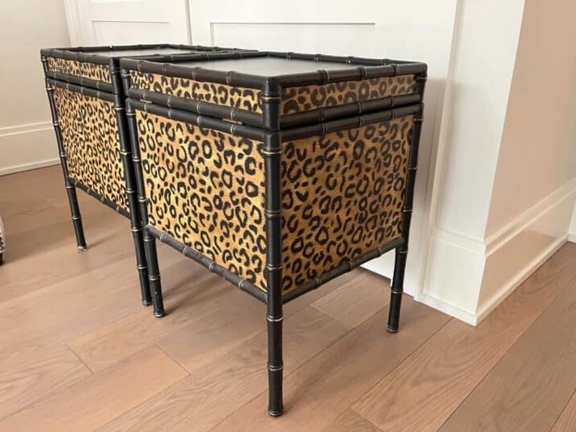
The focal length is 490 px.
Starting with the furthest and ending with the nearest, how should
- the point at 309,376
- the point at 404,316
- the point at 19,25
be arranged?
the point at 19,25
the point at 404,316
the point at 309,376

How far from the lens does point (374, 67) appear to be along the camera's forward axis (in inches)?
35.9

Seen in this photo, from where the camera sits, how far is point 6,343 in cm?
119

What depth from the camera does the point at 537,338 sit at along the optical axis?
1.19m

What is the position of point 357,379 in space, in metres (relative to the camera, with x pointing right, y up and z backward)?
(0.15, -0.36, -1.06)

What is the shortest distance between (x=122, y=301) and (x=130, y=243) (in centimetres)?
38

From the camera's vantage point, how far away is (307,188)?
873 millimetres

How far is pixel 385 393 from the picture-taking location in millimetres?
1020

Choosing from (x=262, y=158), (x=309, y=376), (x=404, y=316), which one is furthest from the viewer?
(x=404, y=316)

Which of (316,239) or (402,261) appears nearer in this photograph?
(316,239)

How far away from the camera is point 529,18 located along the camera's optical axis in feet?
3.40

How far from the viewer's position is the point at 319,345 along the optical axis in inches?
46.2

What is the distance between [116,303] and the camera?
1.35m

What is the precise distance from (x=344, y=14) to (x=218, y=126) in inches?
25.0

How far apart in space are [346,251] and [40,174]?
78.1 inches

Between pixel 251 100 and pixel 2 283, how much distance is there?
3.65 ft

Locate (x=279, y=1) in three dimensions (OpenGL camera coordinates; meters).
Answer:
(-0.02, 0.63, -1.44)

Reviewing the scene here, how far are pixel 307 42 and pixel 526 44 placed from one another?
60 cm

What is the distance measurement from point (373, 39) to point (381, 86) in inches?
15.1

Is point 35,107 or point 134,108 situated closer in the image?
point 134,108

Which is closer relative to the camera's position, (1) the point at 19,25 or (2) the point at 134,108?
(2) the point at 134,108

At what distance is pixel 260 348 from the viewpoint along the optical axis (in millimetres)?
1162

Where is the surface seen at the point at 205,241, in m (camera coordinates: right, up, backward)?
(-0.17, -0.05, -1.02)
